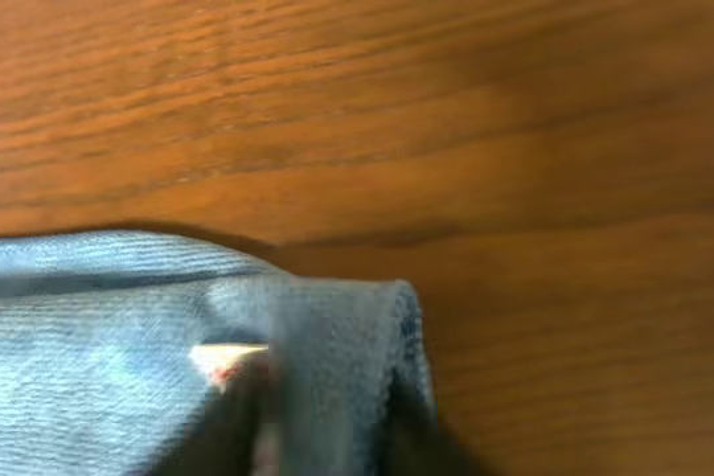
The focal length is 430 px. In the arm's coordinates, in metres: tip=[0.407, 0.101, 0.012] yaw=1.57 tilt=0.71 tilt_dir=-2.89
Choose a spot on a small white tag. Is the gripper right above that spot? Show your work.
Small white tag: at (229, 356)
Where the gripper would land: (305, 393)
Gap right in the picture ≈ -0.021 m
Gap up in the picture ≈ 0.007 m
Picture right, in the arm's axes = (cos(yaw), sin(yaw)) = (cos(1.57), sin(1.57)) = (0.001, 1.000)
Picture up, in the arm's axes = (-sin(yaw), cos(yaw)) = (-1.000, 0.001)
Move = gap right × picture right + gap up × picture up = -0.021 × (0.001, 1.000) + 0.007 × (-1.000, 0.001) = (-0.007, -0.021) m
Goal = tip + move = (0.407, 0.101) + (-0.007, -0.021) = (0.400, 0.080) m
Distance to move = √((-0.007)² + (-0.021)²) = 0.022 m
Lined up (within 0.02 m)? 0.022 ≥ 0.02, so no
